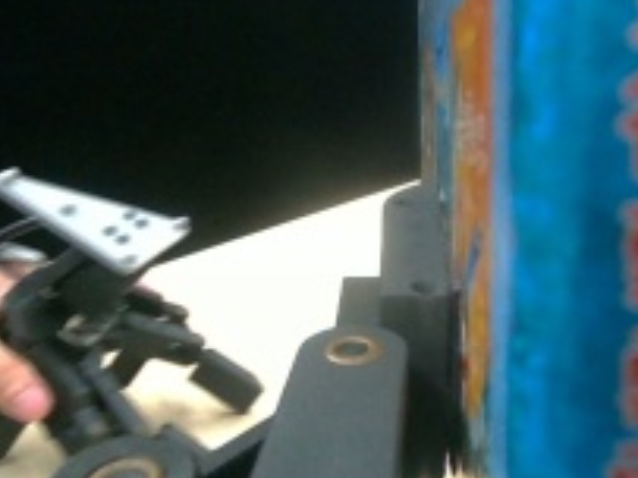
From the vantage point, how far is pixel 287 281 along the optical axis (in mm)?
561

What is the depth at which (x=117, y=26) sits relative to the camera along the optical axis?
1235 mm

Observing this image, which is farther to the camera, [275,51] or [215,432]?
[275,51]

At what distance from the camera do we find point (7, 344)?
1.130 feet

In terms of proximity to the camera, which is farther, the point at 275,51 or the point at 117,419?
the point at 275,51

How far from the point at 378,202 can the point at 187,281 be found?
21.7 cm

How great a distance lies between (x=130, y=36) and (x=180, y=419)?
3.263 feet

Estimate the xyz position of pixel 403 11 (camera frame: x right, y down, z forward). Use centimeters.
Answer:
(20.3, -54.1, 157.8)

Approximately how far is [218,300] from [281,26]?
39.59 inches

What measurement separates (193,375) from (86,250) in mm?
114

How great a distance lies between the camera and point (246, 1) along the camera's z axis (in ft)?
4.497

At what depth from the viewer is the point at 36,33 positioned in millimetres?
1161

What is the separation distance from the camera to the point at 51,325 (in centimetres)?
34.5

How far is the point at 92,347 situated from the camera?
35.4cm

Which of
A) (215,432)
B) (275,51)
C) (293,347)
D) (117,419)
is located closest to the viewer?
(117,419)

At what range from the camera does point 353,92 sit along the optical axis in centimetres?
155.1

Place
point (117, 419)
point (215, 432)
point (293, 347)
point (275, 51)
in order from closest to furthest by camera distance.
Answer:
1. point (117, 419)
2. point (215, 432)
3. point (293, 347)
4. point (275, 51)

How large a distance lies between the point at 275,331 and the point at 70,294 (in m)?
0.169

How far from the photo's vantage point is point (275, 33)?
1416 mm

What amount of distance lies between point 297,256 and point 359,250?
55 mm

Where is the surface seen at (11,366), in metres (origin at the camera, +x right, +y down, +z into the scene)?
(-0.141, 0.058, 0.341)

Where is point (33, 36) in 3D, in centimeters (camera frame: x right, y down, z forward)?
(-46.2, -33.3, 115.7)

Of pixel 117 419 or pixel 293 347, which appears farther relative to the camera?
pixel 293 347
